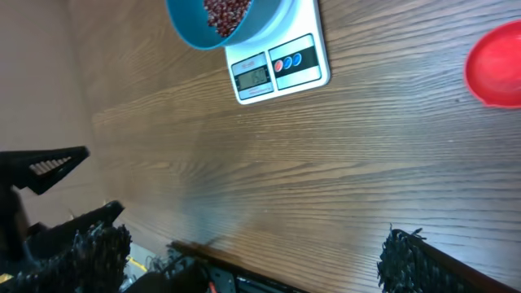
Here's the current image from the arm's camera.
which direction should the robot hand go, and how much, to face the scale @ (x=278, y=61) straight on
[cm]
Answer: right by 2.4, up by 2.8
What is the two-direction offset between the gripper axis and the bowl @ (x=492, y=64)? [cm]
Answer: right by 19.6, up by 4.2
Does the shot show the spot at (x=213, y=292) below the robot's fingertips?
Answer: yes
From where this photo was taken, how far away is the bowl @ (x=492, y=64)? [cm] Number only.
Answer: 21.9
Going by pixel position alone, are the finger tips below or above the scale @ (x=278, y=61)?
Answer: below
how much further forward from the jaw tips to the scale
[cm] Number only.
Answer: 29.2
